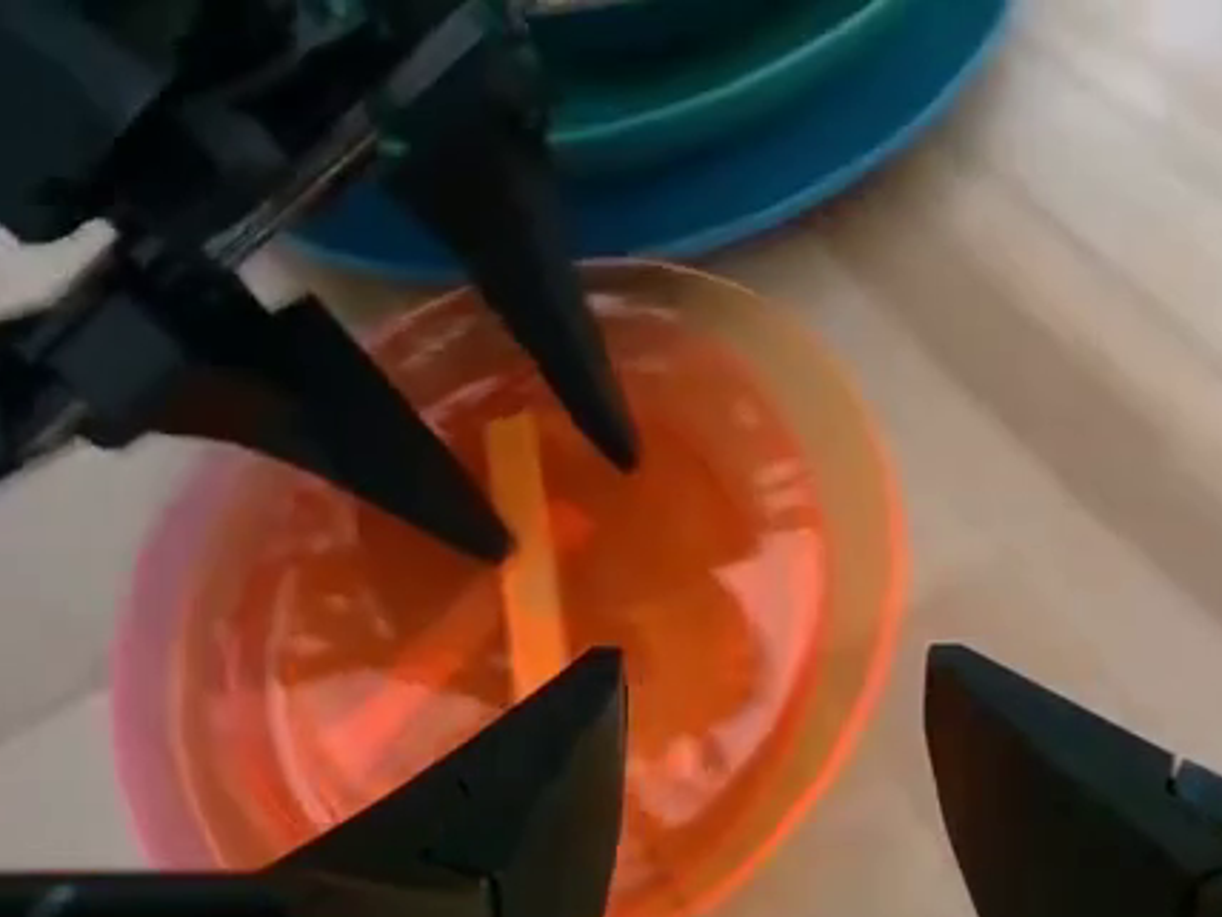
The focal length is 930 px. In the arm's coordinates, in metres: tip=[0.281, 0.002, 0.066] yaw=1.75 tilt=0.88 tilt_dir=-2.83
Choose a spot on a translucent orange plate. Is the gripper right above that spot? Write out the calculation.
Translucent orange plate: at (329, 647)
Where the gripper would land: (823, 813)
Offset right in the picture ≈ -0.109 m
Offset up in the picture ≈ 0.040 m
Picture right, in the arm's axes = (cos(yaw), sin(yaw)) = (cos(1.75), sin(1.75)) = (-0.178, 0.984)
Picture up, in the arm's axes = (-sin(yaw), cos(yaw)) = (-0.984, -0.178)
Move = offset right × picture right + offset up × picture up = -0.109 × (-0.178, 0.984) + 0.040 × (-0.984, -0.178) = (-0.020, -0.114) m
Target = tip + move = (0.281, 0.002) + (-0.020, -0.114) = (0.261, -0.112) m
Distance to move = √((-0.020)² + (-0.114)²) = 0.116 m
Lined up (within 0.02 m)? 0.116 ≥ 0.02, so no
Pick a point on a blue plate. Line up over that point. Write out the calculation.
Blue plate: at (729, 195)
Where the gripper would land: (823, 813)
Offset right in the picture ≈ -0.013 m
Offset up in the picture ≈ 0.147 m
Picture right, in the arm's axes = (cos(yaw), sin(yaw)) = (cos(1.75), sin(1.75)) = (-0.178, 0.984)
Picture up, in the arm's axes = (-sin(yaw), cos(yaw)) = (-0.984, -0.178)
Move = offset right × picture right + offset up × picture up = -0.013 × (-0.178, 0.984) + 0.147 × (-0.984, -0.178) = (-0.142, -0.039) m
Target = tip + move = (0.281, 0.002) + (-0.142, -0.039) = (0.139, -0.037) m
Distance to move = √((-0.142)² + (-0.039)²) = 0.147 m
Lined up already (within 0.02 m)? 0.147 ≥ 0.02, so no
